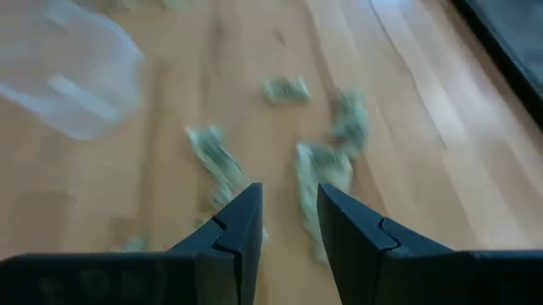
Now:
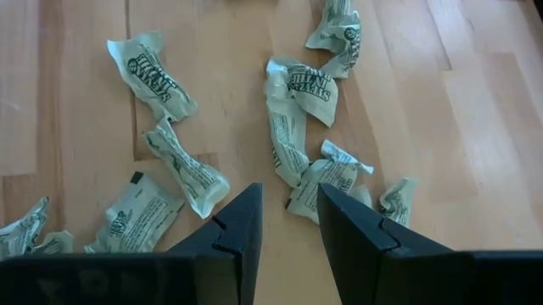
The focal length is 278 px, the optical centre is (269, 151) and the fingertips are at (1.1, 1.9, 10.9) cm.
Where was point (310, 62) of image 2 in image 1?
[329, 146]
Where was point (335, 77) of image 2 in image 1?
[349, 158]
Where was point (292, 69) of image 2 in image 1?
[315, 150]
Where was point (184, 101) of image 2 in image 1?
[237, 170]
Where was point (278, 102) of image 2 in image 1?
[305, 174]
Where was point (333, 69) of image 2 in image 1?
[347, 151]
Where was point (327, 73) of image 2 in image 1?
[342, 154]
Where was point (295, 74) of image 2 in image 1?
[318, 154]
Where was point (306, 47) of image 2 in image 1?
[326, 134]
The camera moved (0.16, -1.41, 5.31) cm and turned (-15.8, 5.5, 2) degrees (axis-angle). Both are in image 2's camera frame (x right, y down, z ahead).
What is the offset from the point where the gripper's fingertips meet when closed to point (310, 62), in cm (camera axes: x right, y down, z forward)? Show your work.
In image 1: (329, 146)
Lens distortion: small
With the camera's turn undone = (329, 146) rotated by (15.8, -5.5, -2) degrees = (302, 66)
Disparity in x = 302 - 310 = -8 px, too small to triangulate
Estimated depth ~ 18.2 cm
Right of the camera = (x - centre x) * depth / focal length = (310 - 269) * 18.2 / 278 = 2.7 cm
Down from the camera = (y - centre y) * depth / focal length = (62 - 151) * 18.2 / 278 = -5.8 cm
Offset = (right, down, depth) - fingertips = (2.7, -5.8, 18.2) - (1.1, 1.9, 10.9) = (1.6, -7.7, 7.3) cm
If I closed now, would that point be between the fingertips? no
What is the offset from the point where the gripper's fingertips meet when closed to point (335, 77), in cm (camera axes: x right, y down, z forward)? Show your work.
In image 1: (349, 158)
Lens distortion: small
With the camera's turn undone = (349, 158) rotated by (15.8, -5.5, -2) degrees = (322, 78)
Disparity in x = 322 - 335 = -13 px
Pixels from centre = 322 - 269 = 53 px
Depth = (focal length * move right - pixels from centre * move ahead) / disparity = (278 * 0.16 - 53 * 5.31) / (-13) = (44.48 - 281.43) / (-13) = -236.95 / (-13) = 18.2 cm
Right of the camera = (x - centre x) * depth / focal length = (335 - 269) * 18.2 / 278 = 4.3 cm
Down from the camera = (y - centre y) * depth / focal length = (77 - 151) * 18.2 / 278 = -4.8 cm
Offset = (right, down, depth) - fingertips = (4.3, -4.8, 18.2) - (1.1, 1.9, 10.9) = (3.2, -6.7, 7.3) cm
If I closed now, would that point be between the fingertips? no
